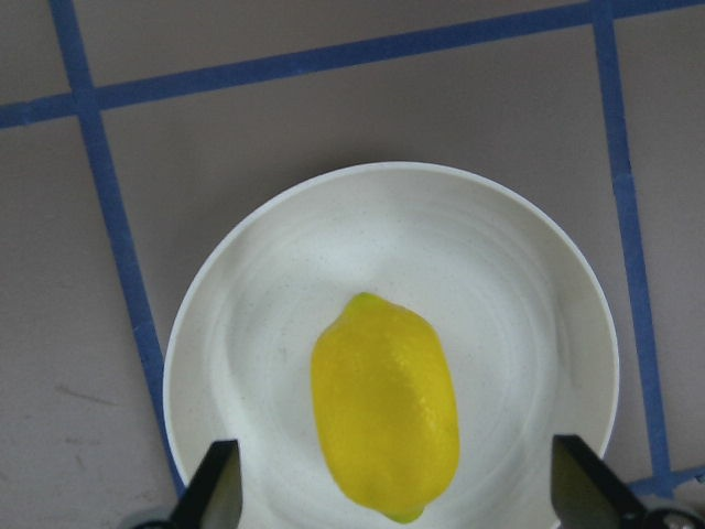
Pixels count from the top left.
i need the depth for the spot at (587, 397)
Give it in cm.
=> 23.3
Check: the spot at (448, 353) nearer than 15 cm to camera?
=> No.
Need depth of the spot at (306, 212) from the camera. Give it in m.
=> 0.219
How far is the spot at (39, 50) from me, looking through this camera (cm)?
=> 21.6
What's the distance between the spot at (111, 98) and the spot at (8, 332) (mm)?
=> 115
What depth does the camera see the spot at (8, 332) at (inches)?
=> 9.1
